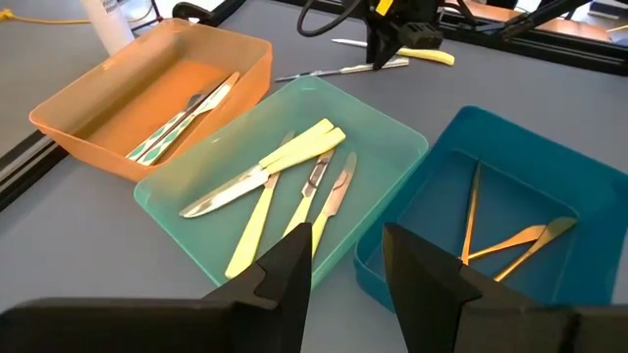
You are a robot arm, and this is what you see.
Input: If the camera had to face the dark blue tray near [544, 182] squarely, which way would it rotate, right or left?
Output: right
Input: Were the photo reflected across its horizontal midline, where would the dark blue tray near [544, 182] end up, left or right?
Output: right
